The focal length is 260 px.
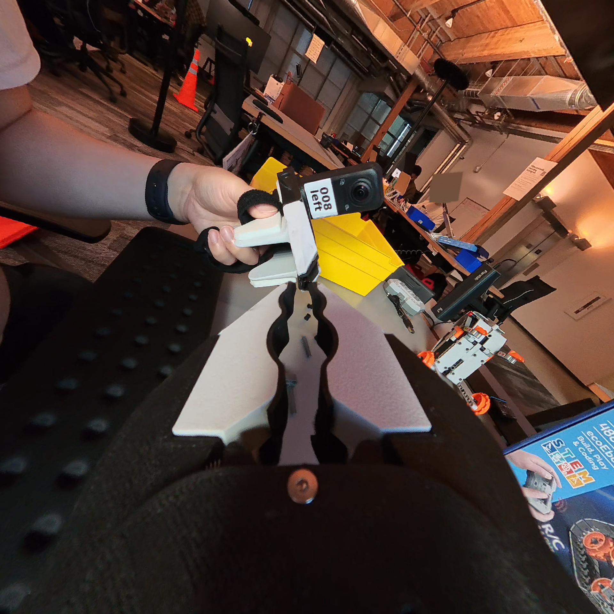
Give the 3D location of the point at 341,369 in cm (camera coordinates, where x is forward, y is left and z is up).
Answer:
(8.1, -1.1, -2.0)

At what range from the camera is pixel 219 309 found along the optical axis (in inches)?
11.38

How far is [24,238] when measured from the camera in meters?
1.02

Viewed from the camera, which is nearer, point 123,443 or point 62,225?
point 123,443

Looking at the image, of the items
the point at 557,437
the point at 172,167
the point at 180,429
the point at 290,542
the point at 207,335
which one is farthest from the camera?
the point at 557,437

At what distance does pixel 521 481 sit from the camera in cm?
33.5

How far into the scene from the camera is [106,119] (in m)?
2.12

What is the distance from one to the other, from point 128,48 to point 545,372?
23.938 feet

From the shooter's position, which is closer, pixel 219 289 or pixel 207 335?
pixel 207 335

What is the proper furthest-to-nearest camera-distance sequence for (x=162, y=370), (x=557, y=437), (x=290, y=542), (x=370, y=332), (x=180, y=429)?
1. (x=557, y=437)
2. (x=162, y=370)
3. (x=370, y=332)
4. (x=180, y=429)
5. (x=290, y=542)

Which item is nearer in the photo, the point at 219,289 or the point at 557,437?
the point at 219,289

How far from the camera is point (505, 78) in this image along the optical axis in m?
4.03

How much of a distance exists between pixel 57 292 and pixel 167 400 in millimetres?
383

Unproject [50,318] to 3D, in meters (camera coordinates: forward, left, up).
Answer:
(0.303, 0.302, -0.014)

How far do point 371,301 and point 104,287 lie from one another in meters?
0.46

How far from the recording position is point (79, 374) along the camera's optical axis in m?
0.16

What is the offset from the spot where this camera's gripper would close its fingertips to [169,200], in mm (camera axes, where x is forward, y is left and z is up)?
(107, 138, 94)

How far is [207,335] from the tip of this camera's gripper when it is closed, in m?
0.12

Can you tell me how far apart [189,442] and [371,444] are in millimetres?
43

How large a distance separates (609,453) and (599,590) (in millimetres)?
131

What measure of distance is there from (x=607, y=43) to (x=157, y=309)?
3.83 metres

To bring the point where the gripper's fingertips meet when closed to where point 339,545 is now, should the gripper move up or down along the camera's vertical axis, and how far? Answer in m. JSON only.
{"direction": "down", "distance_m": 0.053}

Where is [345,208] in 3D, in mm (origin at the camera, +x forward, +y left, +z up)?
(279, -41, 107)

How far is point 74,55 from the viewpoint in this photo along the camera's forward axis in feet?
7.71

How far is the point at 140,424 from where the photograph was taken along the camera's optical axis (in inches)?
2.58

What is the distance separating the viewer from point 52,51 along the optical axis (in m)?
2.25

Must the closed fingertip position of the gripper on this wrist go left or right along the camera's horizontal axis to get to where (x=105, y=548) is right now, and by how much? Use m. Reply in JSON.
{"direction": "left", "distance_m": 0.032}
